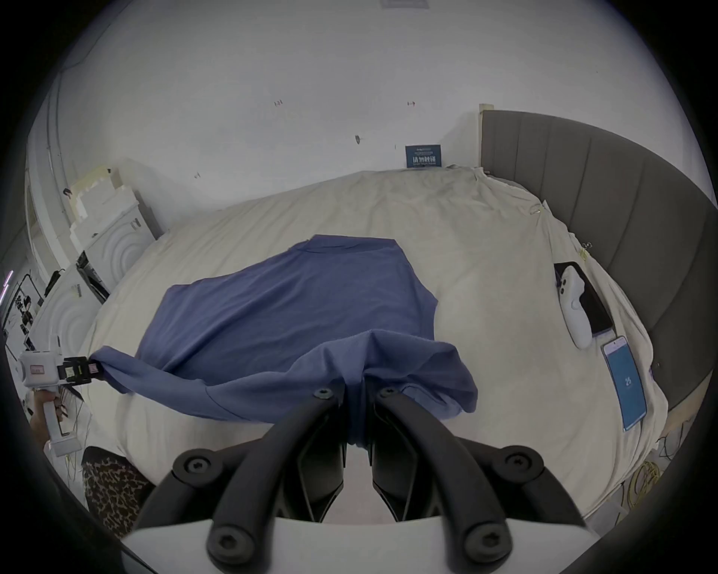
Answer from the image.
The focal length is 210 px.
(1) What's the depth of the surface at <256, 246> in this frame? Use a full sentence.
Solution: The distance between the lens and the surface at <256, 246> is 54.2 centimeters.
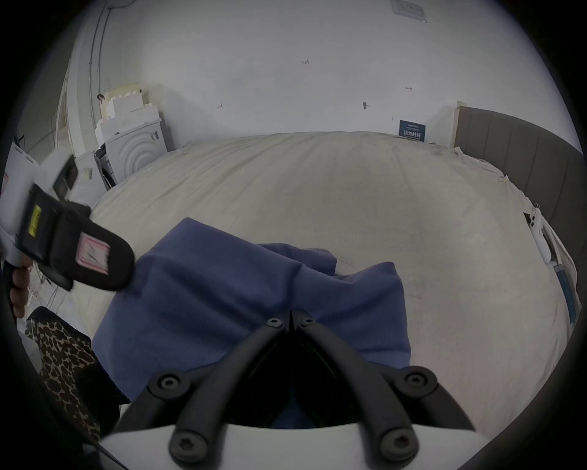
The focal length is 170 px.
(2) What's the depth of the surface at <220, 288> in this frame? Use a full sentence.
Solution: The distance between the lens and the surface at <220, 288> is 13.3 centimeters.
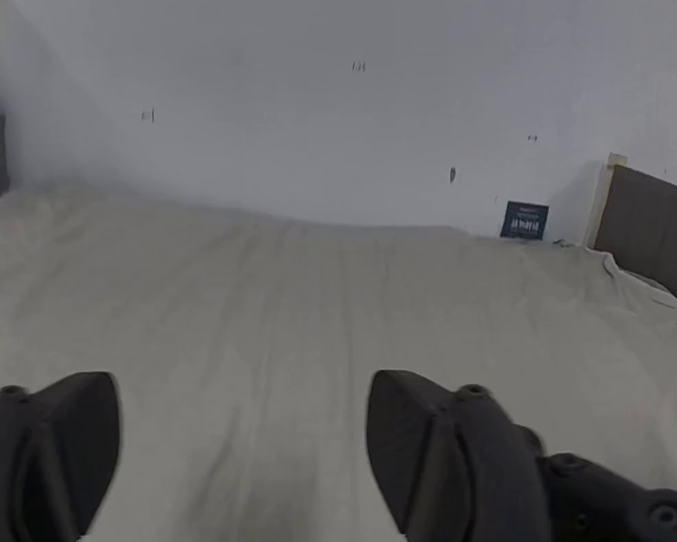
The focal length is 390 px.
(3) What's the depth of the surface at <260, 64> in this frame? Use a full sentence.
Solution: The distance between the lens and the surface at <260, 64> is 101.0 centimeters.
